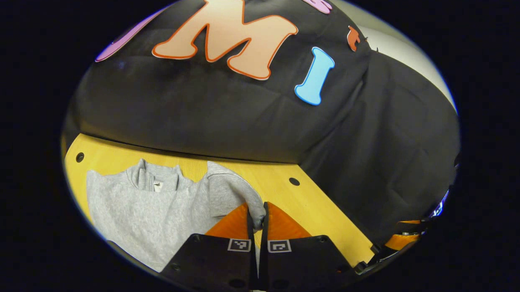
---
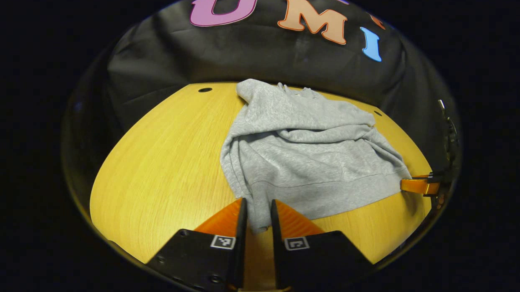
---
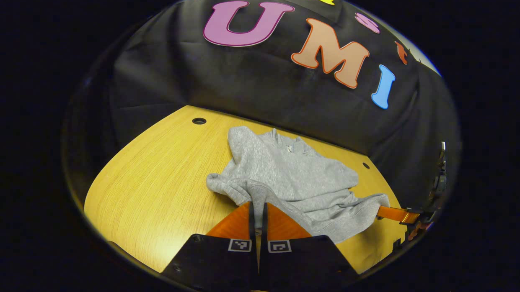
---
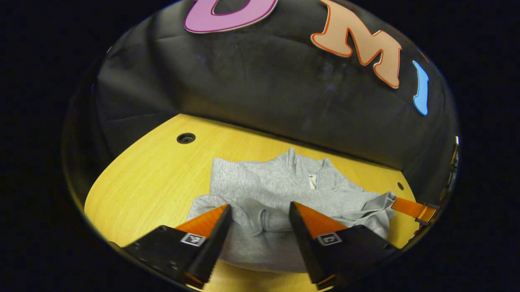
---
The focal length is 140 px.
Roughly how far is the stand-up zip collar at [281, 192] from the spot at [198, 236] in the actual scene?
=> From the stand-up zip collar at [281, 192] to the spot at [198, 236] it is 18.5 centimeters.
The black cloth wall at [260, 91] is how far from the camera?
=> In camera coordinates, the black cloth wall at [260, 91] has a depth of 31.0 centimeters.
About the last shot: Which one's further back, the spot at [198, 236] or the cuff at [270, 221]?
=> Seen from the camera, of the spot at [198, 236] and the cuff at [270, 221] the further one is the cuff at [270, 221].
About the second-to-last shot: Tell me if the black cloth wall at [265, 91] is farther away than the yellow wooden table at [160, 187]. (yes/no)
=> yes
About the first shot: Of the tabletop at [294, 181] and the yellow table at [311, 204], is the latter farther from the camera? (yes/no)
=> no
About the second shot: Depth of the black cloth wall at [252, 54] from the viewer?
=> From where the picture was taken, the black cloth wall at [252, 54] is about 41.1 centimeters away.
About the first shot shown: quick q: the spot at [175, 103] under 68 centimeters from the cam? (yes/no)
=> yes
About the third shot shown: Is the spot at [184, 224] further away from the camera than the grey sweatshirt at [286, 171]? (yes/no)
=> no
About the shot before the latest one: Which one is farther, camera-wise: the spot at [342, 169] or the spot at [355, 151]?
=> For the spot at [342, 169] versus the spot at [355, 151], the deeper object is the spot at [355, 151].
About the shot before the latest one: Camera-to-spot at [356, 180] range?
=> The distance between the lens and the spot at [356, 180] is 35.5 centimeters.
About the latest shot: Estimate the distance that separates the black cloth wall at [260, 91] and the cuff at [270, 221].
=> The estimated distance from the cuff at [270, 221] to the black cloth wall at [260, 91] is 31.2 centimeters.
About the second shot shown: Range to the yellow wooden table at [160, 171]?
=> Seen from the camera, the yellow wooden table at [160, 171] lies at a depth of 16.0 centimeters.
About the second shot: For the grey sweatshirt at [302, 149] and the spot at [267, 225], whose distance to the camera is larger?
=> From the camera's viewpoint, the farther of the grey sweatshirt at [302, 149] and the spot at [267, 225] is the grey sweatshirt at [302, 149].
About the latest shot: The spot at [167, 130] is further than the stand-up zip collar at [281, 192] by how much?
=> The camera's distance to the spot at [167, 130] is greater than its distance to the stand-up zip collar at [281, 192] by 10.4 centimeters.
